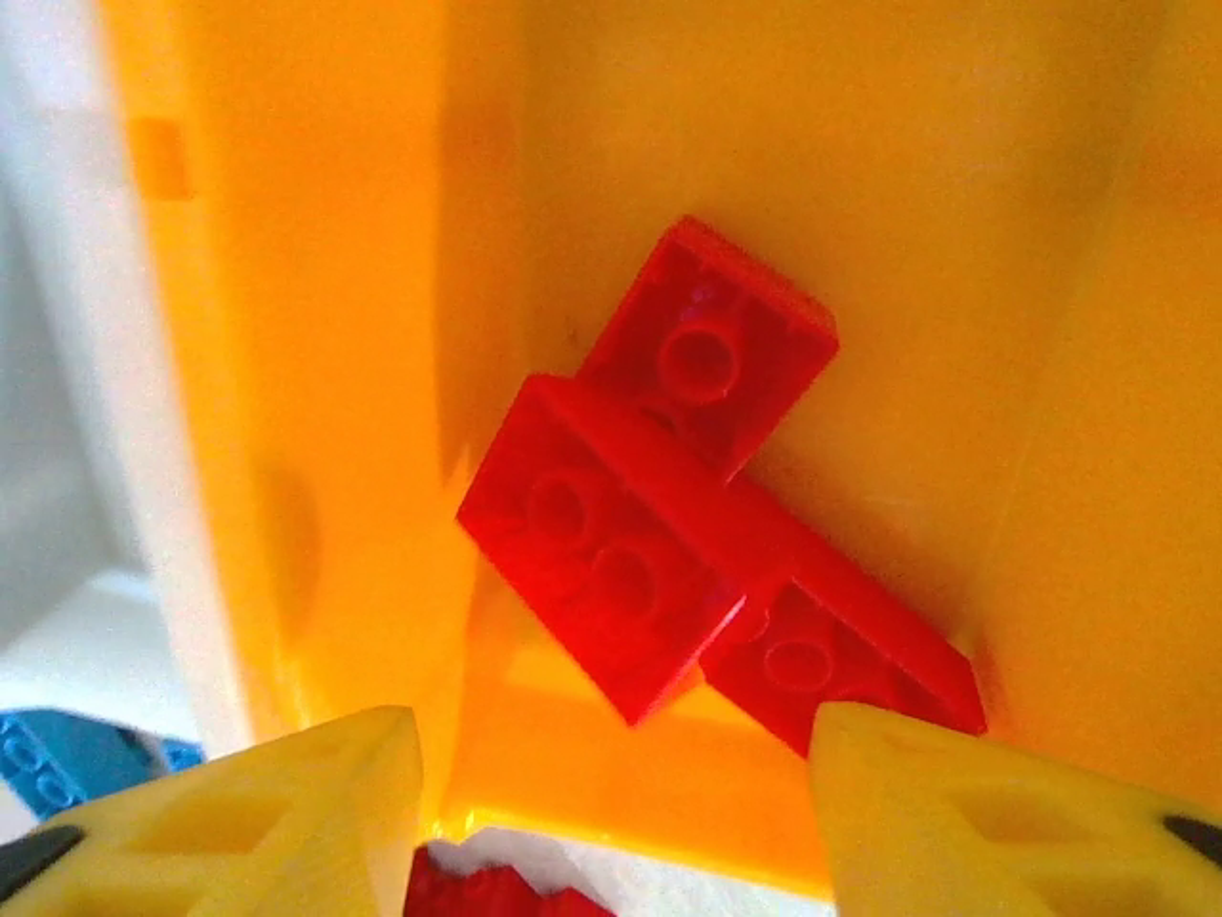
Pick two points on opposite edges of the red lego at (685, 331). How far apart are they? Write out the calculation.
Actual span ≈ 3.0 cm
Edges: (629, 292), (791, 404)
Apparent span = √((791 − 629)² + (404 − 292)²) = 197 px
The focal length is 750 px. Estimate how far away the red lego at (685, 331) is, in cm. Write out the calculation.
Depth = focal length × actual span ÷ apparent span = 750 × 3.0 ÷ 197 = 11.4 cm
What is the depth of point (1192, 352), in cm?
9.5
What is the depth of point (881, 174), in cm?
12.3
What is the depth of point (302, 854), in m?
0.061
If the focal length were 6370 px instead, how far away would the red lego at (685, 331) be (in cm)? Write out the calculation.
Depth = focal length × actual span ÷ apparent span = 6370 × 3.0 ÷ 197 = 97.0 cm
